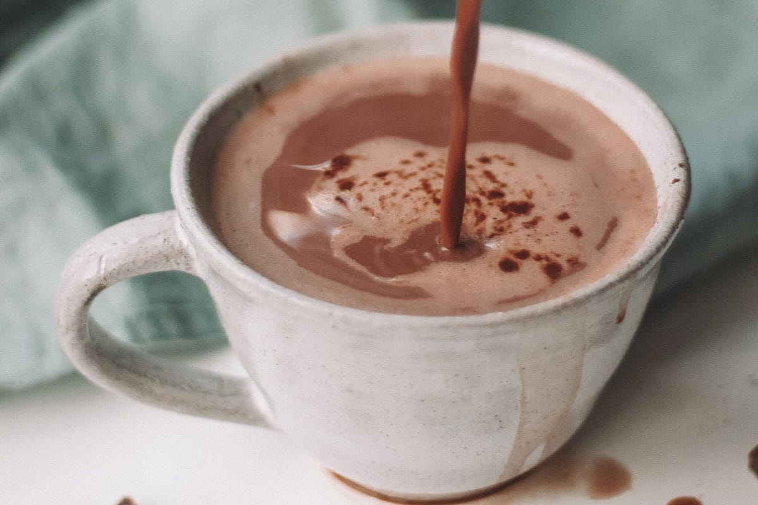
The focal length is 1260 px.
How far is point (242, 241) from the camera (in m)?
0.23
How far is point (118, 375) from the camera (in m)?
0.23
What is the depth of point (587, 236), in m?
0.23
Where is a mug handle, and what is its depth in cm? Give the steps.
Position in the image: (126, 359)
Edge pixels: (86, 242), (215, 418)
Size in the image = √((215 - 86)² + (418 - 242)²) = 218 px
Physical size ≈ 3.9 cm
Depth = focal length × physical size / size in the image = 1260 × 3.9 / 218 = 22.5 cm
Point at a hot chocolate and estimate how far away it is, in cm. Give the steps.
Position in the image: (387, 175)
Edge pixels: (211, 182), (654, 197)
Size in the image = √((654 - 211)² + (197 - 182)²) = 443 px
Physical size ≈ 8.3 cm
Depth = focal length × physical size / size in the image = 1260 × 8.3 / 443 = 23.6 cm
